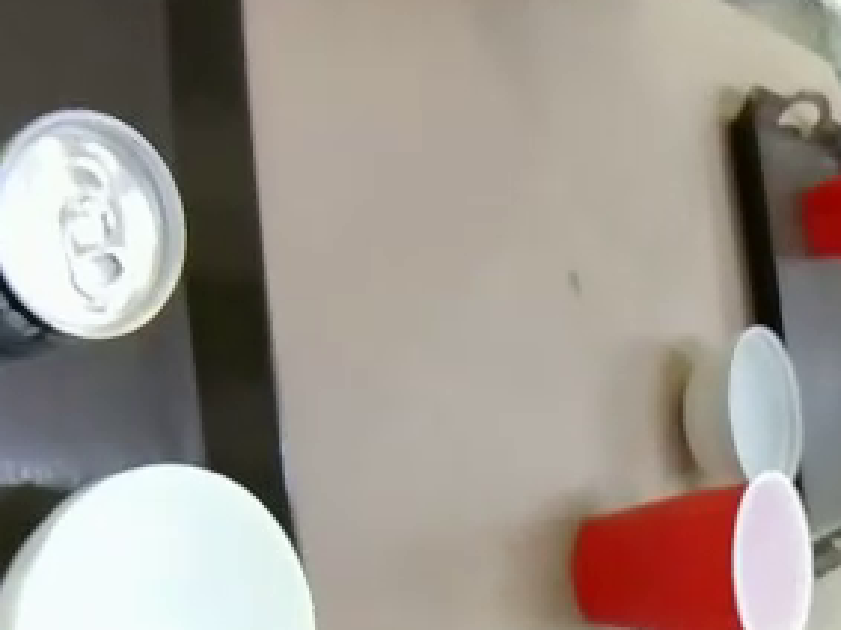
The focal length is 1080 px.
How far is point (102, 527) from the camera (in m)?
0.306
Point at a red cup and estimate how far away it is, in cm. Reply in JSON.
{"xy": [714, 569], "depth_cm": 54.1}
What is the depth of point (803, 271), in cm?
87.8
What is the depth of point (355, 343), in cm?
48.5
